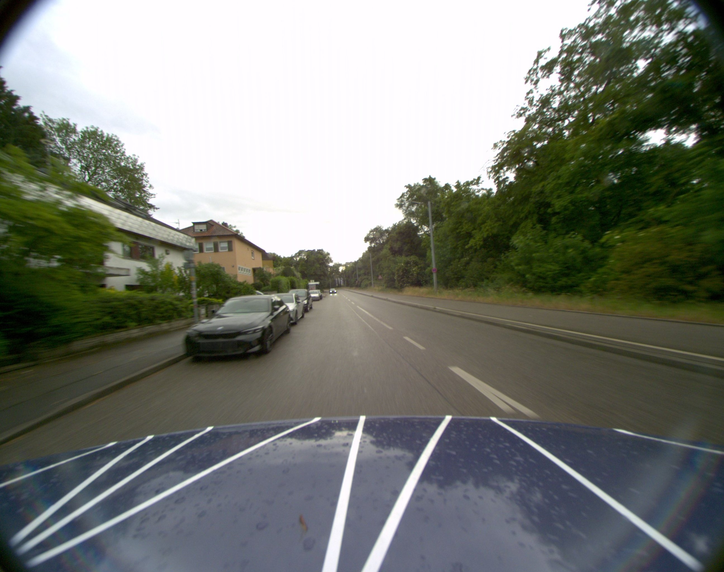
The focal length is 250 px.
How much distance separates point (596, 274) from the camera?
39.2 ft

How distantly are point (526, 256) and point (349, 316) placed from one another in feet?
33.9

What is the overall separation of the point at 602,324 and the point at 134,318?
575 inches

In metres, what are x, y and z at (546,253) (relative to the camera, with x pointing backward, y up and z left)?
(-13.48, 1.87, -9.71)

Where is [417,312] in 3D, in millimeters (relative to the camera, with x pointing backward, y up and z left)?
(-14515, -1362, -3064)

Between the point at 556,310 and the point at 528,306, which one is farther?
the point at 528,306

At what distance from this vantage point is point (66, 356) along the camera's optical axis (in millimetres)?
6245

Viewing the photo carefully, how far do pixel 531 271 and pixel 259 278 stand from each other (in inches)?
1220

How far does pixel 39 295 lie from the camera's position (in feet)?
19.3

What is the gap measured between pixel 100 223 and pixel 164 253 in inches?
556

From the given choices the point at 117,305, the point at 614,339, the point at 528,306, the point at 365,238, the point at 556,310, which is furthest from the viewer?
the point at 365,238

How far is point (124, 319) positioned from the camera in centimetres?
795

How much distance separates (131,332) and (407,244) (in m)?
43.9

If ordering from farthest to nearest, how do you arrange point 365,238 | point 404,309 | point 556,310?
point 365,238 → point 404,309 → point 556,310

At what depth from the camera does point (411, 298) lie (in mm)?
24136

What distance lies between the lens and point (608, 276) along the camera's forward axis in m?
10.5

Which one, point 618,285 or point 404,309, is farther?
point 404,309

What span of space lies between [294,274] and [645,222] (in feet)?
142

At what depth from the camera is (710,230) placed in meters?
7.41

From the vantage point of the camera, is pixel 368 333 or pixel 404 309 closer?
pixel 368 333

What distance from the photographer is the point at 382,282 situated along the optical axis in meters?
56.3

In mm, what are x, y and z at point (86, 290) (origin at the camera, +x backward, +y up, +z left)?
(-9541, -69, 10388)

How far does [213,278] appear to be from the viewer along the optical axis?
55.7 ft
